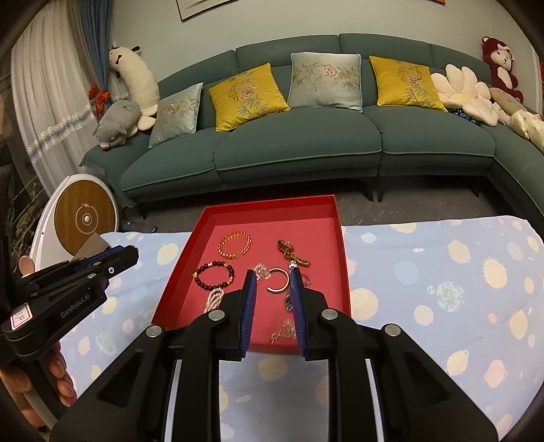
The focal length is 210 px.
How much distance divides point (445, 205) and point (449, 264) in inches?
32.99

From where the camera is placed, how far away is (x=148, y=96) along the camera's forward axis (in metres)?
1.271

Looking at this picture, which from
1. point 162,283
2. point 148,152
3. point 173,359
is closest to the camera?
point 173,359

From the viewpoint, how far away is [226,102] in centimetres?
103.9

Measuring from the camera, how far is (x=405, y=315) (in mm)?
203

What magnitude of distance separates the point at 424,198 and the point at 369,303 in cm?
94.2

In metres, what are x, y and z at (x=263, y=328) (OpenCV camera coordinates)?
(-0.011, 0.137, 0.241)

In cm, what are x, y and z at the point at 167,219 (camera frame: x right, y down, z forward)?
(-66.7, -0.7, 122.2)

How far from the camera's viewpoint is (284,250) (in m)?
0.320

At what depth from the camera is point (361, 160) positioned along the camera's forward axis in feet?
2.454

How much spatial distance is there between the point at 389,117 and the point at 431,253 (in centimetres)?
75.7

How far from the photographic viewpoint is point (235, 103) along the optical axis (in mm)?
1022

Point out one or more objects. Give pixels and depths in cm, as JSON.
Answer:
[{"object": "spotted blue cloth", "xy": [442, 279], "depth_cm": 21.7}, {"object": "green sofa", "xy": [299, 150], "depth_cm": 76.6}]

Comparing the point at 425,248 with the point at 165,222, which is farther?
the point at 165,222

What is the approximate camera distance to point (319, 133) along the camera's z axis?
2.505ft

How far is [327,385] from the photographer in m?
0.169

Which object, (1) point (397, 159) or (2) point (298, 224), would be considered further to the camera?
(1) point (397, 159)

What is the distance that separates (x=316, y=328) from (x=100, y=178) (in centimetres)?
143.4
